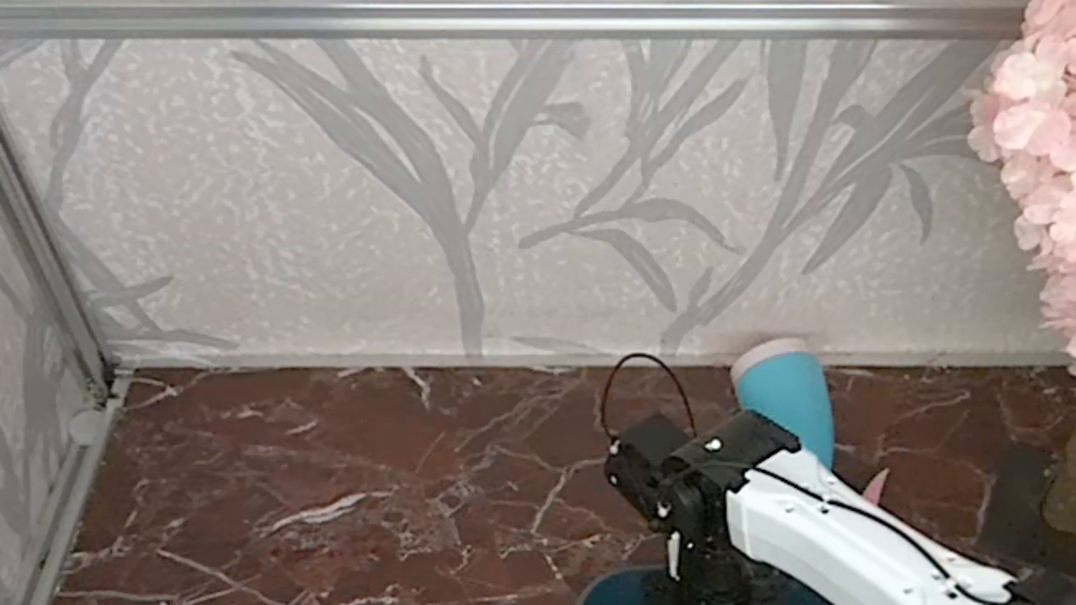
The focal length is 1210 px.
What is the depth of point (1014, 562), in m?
1.085
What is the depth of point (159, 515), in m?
1.115
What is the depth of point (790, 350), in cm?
114.8
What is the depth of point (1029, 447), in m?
1.173
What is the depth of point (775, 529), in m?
0.725
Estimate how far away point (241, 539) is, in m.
1.098
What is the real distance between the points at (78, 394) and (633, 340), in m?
0.581
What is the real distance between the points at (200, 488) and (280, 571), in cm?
13.1
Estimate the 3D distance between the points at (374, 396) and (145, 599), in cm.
29.5
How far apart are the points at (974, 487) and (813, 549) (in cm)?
48.7
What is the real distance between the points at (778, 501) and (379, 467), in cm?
53.5
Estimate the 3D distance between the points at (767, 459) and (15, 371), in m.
0.768
